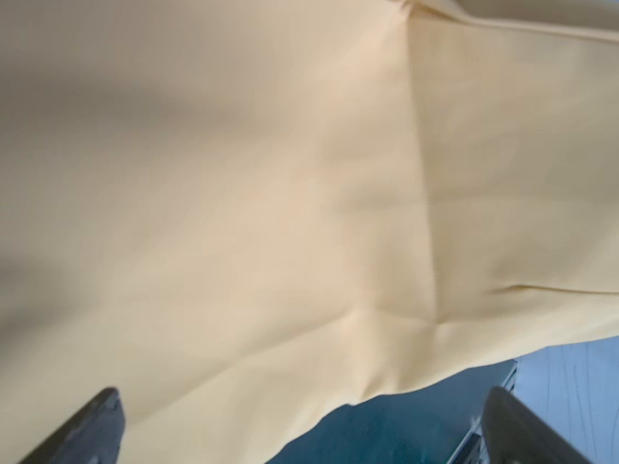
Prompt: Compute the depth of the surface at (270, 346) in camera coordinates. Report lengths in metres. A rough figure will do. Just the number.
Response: 0.18

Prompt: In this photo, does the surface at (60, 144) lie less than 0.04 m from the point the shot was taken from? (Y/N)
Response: N.

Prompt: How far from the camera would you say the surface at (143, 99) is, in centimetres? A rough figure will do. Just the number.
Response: 12

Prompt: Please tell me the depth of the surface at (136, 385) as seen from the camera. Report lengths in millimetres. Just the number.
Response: 137

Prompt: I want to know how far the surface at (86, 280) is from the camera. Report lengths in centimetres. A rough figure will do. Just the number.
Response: 12

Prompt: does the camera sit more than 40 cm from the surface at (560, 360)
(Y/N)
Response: Y.

